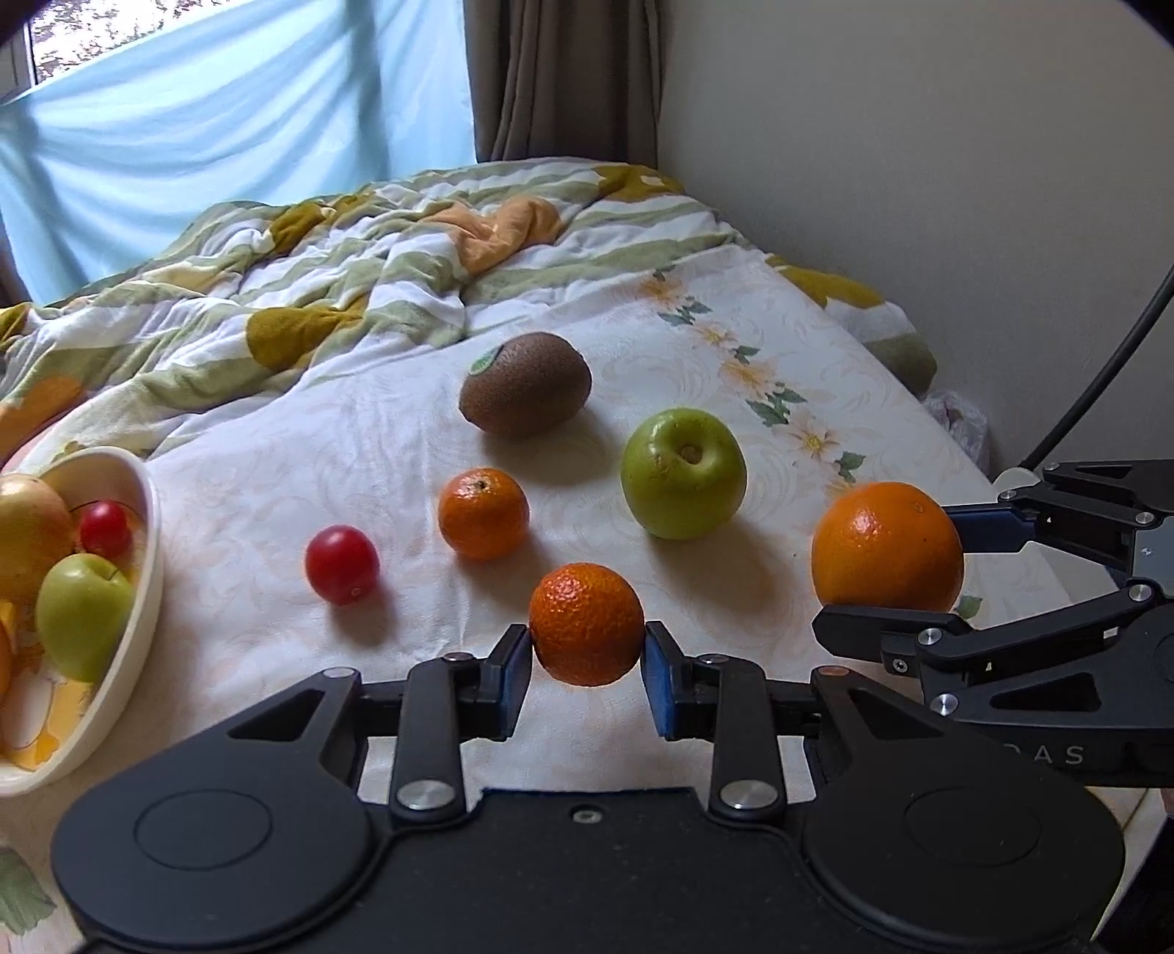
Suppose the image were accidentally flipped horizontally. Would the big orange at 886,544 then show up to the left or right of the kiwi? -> Left.
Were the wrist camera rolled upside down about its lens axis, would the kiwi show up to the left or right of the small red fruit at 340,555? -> Left.
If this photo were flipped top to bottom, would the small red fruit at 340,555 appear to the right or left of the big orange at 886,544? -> Left.
